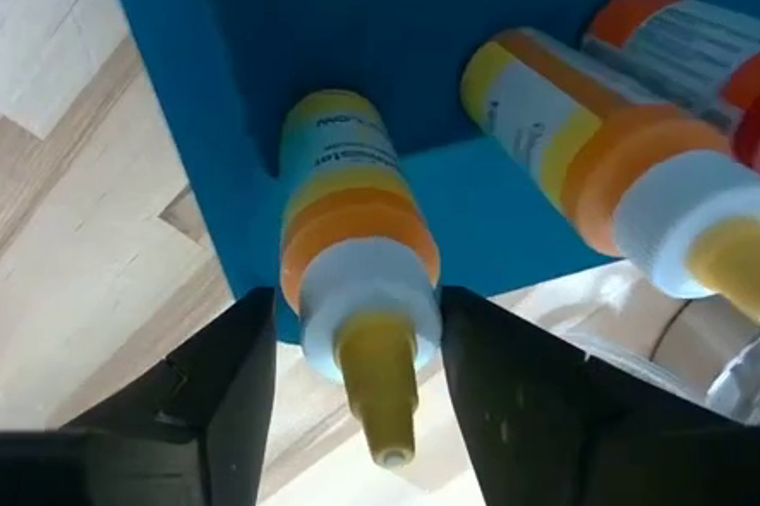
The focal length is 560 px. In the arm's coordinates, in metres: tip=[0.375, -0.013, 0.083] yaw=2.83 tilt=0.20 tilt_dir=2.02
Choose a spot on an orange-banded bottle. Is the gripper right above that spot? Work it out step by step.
Orange-banded bottle: at (359, 249)
Spot straight below the gripper: (371, 317)
Error right in the image ≈ -0.003 m
Error up in the image ≈ 0.017 m
Image right, in the arm's axes = (cos(yaw), sin(yaw)) = (cos(2.83), sin(2.83)) = (-0.952, 0.307)
Image up, in the arm's axes = (-sin(yaw), cos(yaw)) = (-0.307, -0.952)
Move = error right × image right + error up × image up = -0.003 × (-0.952, 0.307) + 0.017 × (-0.307, -0.952) = (-0.002, -0.017) m
Goal = tip + move = (0.375, -0.013) + (-0.002, -0.017) = (0.373, -0.030) m
Distance to move = √((-0.002)² + (-0.017)²) = 0.017 m
Lined up (within 0.02 m)? 0.017 < 0.02, so yes
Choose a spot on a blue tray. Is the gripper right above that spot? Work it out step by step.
Blue tray: at (287, 4)
Spot straight below the gripper: (371, 317)
Error right in the image ≈ -0.007 m
Error up in the image ≈ 0.045 m
Image right, in the arm's axes = (cos(yaw), sin(yaw)) = (cos(2.83), sin(2.83)) = (-0.952, 0.307)
Image up, in the arm's axes = (-sin(yaw), cos(yaw)) = (-0.307, -0.952)
Move = error right × image right + error up × image up = -0.007 × (-0.952, 0.307) + 0.045 × (-0.307, -0.952) = (-0.007, -0.045) m
Goal = tip + move = (0.375, -0.013) + (-0.007, -0.045) = (0.368, -0.058) m
Distance to move = √((-0.007)² + (-0.045)²) = 0.046 m
Lined up (within 0.02 m)? 0.046 ≥ 0.02, so no
